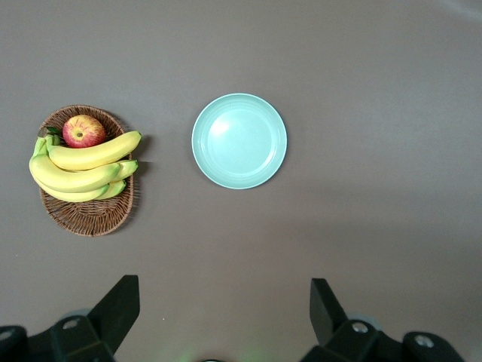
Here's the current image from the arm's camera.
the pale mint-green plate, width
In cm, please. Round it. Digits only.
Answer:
20
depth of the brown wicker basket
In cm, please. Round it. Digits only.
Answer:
65
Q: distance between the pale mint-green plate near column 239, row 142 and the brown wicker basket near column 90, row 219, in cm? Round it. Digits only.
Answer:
38
